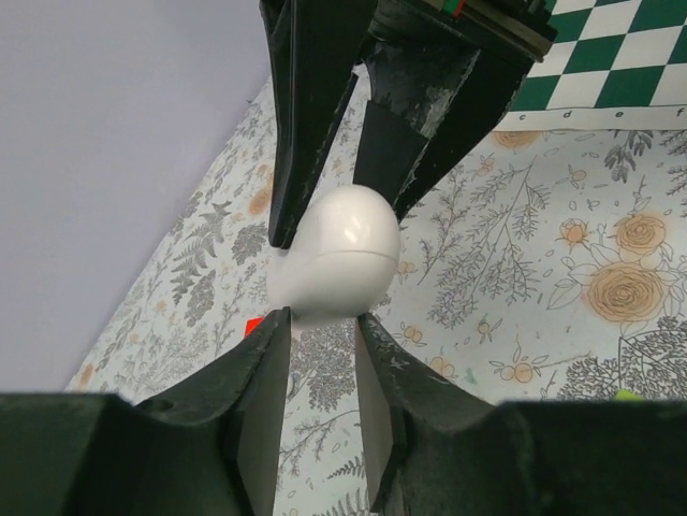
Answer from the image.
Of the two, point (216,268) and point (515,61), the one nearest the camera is point (515,61).
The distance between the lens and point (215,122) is 0.706m.
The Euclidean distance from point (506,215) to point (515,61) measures 0.235m.
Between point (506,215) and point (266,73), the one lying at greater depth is point (266,73).
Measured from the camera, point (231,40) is 0.690m away.
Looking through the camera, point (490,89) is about 0.142m away.
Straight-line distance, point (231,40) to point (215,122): 0.123m.
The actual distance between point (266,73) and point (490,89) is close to 0.674m.
